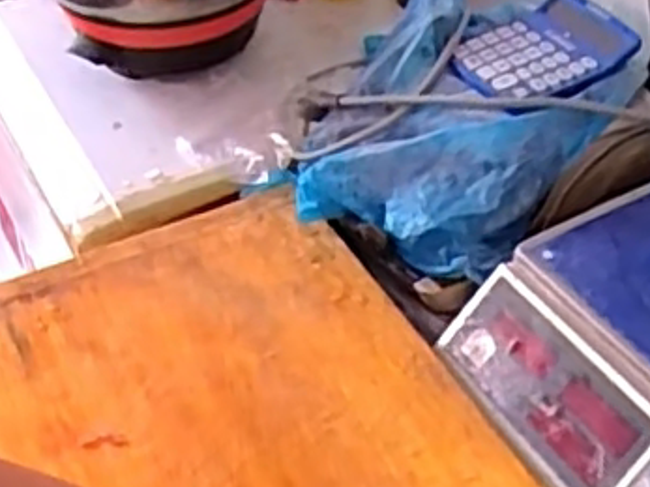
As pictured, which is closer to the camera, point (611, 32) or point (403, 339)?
point (403, 339)

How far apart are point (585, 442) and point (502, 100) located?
31.0 cm

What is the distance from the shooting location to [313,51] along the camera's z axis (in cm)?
128.1

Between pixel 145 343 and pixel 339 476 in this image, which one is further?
pixel 145 343

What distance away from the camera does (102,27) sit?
1147mm

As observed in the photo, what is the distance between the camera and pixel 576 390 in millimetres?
821

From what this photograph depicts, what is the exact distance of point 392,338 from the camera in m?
0.896

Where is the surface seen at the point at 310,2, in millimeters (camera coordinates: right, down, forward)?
(-18, -305, 1348)

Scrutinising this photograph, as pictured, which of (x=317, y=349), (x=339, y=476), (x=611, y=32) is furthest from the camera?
(x=611, y=32)

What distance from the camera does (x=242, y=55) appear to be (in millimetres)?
1254

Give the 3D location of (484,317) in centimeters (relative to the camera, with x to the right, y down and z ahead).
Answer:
(13.3, 6.1, 89.4)

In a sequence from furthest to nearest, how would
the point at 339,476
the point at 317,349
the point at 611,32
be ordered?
the point at 611,32, the point at 317,349, the point at 339,476

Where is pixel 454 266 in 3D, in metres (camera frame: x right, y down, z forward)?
(0.112, 0.020, 0.927)

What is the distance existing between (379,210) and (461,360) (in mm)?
159

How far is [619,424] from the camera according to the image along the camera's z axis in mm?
792

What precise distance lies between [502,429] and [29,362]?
15.32 inches

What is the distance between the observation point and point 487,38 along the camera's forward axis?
3.347 feet

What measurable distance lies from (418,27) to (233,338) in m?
0.346

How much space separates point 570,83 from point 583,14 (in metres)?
0.097

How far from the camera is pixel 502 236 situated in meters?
0.909

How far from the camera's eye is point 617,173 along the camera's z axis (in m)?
0.948

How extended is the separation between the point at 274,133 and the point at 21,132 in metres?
0.430
